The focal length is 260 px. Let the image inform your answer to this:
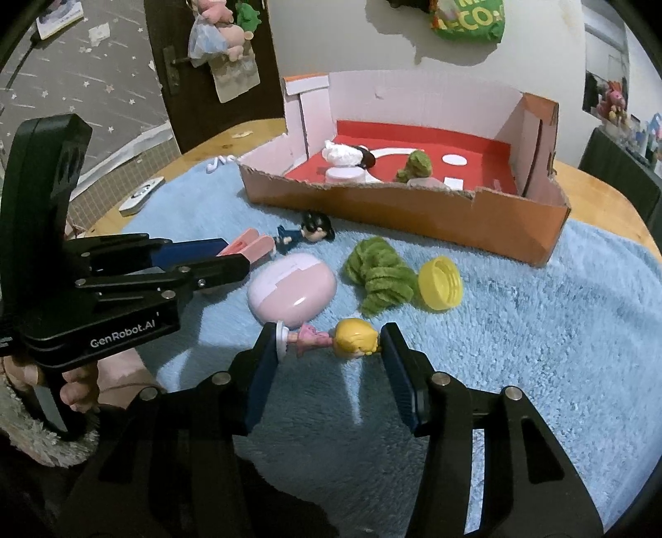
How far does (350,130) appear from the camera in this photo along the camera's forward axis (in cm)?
34.9

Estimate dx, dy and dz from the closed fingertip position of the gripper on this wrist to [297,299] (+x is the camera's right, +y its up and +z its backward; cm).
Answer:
(-1.8, 1.8, -0.4)

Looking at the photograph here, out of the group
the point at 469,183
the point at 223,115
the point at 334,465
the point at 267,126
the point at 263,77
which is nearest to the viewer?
the point at 334,465

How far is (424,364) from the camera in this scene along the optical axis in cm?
8.4

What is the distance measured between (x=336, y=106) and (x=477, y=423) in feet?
1.30

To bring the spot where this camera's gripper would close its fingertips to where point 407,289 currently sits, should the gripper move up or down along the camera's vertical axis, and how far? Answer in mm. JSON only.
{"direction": "up", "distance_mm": 23}

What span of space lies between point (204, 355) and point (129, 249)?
87 mm

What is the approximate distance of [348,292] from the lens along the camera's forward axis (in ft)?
0.52

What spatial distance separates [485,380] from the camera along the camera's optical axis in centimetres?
10.4

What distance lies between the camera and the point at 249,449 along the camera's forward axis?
0.10 metres

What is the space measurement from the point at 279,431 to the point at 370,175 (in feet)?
0.80

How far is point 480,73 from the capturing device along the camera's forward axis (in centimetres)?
78.2

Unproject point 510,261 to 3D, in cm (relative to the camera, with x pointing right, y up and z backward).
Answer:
(13.5, 0.2, -15.5)

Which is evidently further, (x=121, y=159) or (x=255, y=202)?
(x=121, y=159)

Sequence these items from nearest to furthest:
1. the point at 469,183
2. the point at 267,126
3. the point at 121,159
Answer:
the point at 469,183 → the point at 267,126 → the point at 121,159

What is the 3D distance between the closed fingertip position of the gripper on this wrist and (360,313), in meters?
0.03

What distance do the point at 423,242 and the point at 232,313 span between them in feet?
0.47

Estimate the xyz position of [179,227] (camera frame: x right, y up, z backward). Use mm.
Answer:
(-165, 41, -246)

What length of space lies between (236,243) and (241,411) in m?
0.13

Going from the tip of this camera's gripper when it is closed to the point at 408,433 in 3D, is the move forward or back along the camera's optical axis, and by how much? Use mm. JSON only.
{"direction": "back", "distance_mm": 34}

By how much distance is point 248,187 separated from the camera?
23.4 centimetres

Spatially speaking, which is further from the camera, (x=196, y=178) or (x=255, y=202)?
(x=196, y=178)

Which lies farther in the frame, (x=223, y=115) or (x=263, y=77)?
(x=263, y=77)

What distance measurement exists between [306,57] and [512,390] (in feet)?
5.54

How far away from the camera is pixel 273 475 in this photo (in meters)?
0.09

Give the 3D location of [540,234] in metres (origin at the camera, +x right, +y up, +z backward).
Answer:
(0.142, 0.020, -0.126)

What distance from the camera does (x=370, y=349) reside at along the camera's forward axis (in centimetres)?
11.0
